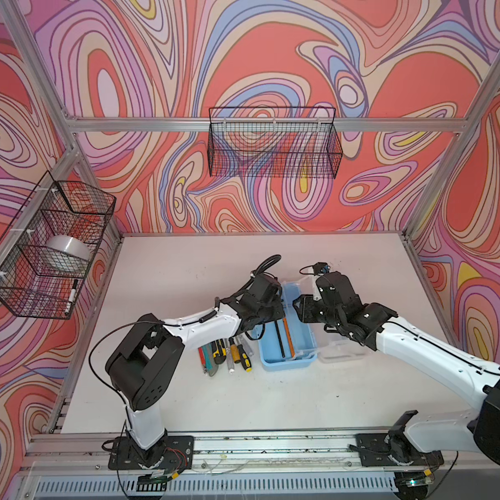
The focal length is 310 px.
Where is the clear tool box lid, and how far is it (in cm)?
(337, 346), 81.5 cm
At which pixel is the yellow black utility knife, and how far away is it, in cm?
(219, 356), 88.9 cm
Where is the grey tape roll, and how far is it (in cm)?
(71, 252), 73.2 cm
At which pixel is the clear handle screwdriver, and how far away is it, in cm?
(245, 345), 91.8 cm
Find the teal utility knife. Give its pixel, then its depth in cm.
(211, 364), 87.8 cm
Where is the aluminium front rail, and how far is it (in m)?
(278, 465), 0.737 m
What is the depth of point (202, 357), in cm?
90.0
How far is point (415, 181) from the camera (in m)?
1.113
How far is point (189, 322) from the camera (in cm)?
54.6
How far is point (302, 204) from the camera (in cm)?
118.3
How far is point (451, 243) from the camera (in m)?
1.024
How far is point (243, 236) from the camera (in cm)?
126.8
